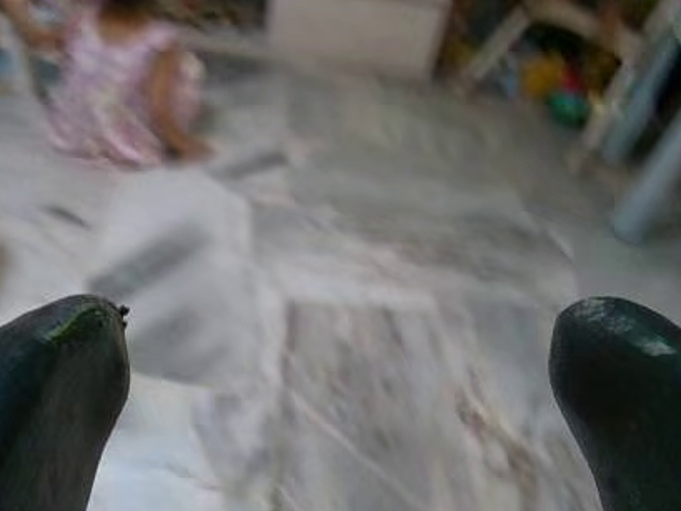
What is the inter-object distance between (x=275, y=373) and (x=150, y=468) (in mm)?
276

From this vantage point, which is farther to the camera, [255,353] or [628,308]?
[255,353]

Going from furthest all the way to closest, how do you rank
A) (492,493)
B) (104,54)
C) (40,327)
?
(104,54) → (492,493) → (40,327)

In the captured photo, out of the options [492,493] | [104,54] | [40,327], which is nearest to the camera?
[40,327]

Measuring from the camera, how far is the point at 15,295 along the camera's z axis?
117.4 centimetres

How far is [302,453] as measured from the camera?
102.6 centimetres

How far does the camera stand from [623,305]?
0.10 m

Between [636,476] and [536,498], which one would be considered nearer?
[636,476]

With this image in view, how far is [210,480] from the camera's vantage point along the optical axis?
958mm

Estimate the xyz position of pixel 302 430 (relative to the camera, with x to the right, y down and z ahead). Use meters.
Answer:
(-0.061, 0.278, 1.061)

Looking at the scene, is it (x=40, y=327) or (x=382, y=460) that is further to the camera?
(x=382, y=460)

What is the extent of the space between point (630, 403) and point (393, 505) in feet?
3.18

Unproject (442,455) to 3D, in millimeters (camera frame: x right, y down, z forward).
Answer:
(162, 320, 1078)

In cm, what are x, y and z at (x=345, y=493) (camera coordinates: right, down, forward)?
(0.7, 35.2, 98.5)

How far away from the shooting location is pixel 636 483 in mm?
82

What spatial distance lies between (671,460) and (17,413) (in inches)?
2.75

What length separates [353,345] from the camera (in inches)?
48.73

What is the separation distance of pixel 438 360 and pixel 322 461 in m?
0.33

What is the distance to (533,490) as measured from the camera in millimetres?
1061

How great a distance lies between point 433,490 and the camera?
1.02 m

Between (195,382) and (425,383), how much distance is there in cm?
40.1

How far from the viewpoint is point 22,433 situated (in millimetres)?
63

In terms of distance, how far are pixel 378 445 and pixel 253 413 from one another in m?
0.20
